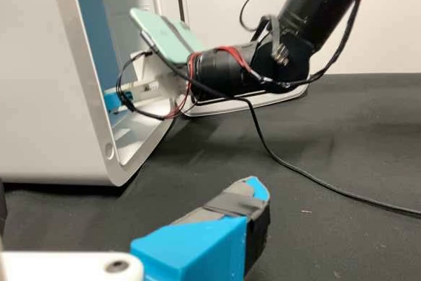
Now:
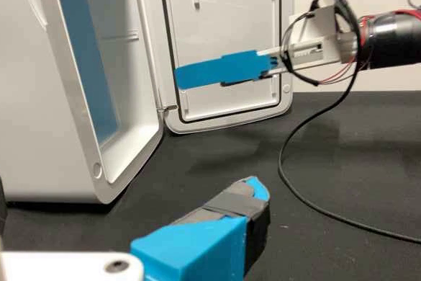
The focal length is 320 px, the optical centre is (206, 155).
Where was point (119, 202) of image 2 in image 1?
[131, 184]
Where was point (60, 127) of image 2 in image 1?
[71, 104]
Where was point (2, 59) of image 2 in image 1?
[9, 30]
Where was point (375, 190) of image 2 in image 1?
[401, 176]
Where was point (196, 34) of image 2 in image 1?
[210, 10]
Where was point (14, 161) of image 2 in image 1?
[23, 141]
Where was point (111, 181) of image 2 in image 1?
[124, 163]
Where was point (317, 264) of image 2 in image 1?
[343, 252]
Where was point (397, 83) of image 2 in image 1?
[419, 65]
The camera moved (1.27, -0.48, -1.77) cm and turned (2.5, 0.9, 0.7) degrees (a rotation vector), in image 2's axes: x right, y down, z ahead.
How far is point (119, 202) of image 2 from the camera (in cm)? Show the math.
Same point in image 1: (131, 184)
Lens distortion: small
Corrected for the turn = (131, 184) rotated by (-2.5, -0.9, -0.7) degrees = (126, 199)
Disparity in x = 126 − 119 = 7 px, too small to triangulate
Depth ≈ 40.9 cm
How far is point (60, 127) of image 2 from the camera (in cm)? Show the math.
Same point in image 1: (71, 104)
Lens distortion: small
Corrected for the turn = (71, 104) rotated by (-2.5, -0.9, -0.7) degrees = (65, 120)
Disparity in y = 120 − 127 = -7 px, too small to triangulate
Depth ≈ 33.2 cm
